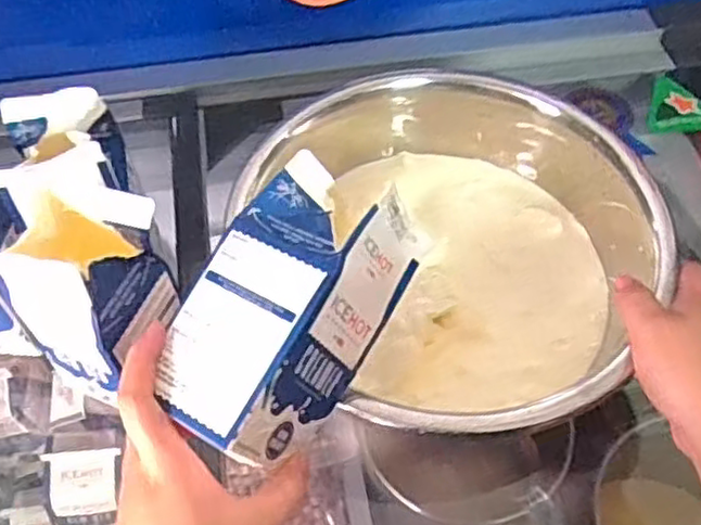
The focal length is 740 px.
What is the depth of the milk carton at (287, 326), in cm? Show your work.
Edge pixels: (394, 190), (234, 460)
Actual span ≈ 16.9 cm
Span in the image = √((394 - 234)² + (460 - 190)²) = 314 px
Depth = focal length · actual span / span in the image = 740 · 16.9 / 314 = 39.8 cm
